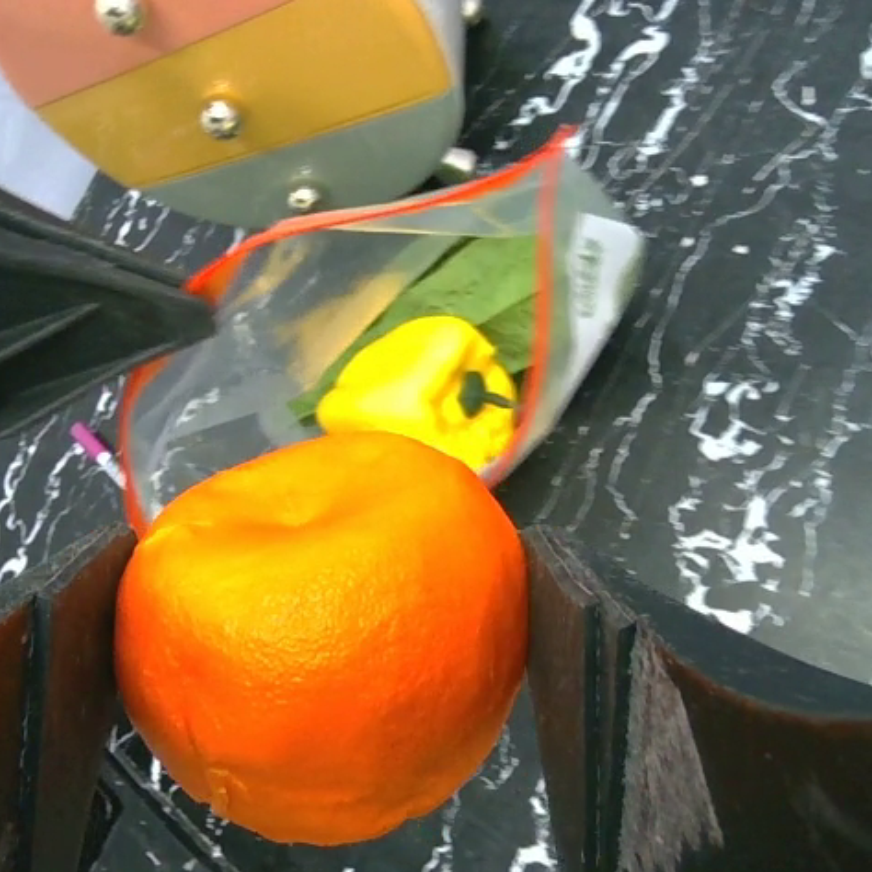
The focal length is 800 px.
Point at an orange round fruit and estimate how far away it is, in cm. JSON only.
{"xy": [322, 620], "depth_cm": 10.9}
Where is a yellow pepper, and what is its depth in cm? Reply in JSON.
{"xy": [424, 385], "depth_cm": 33.8}
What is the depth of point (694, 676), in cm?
7.6
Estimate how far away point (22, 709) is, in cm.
9.3
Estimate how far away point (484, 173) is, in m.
0.487
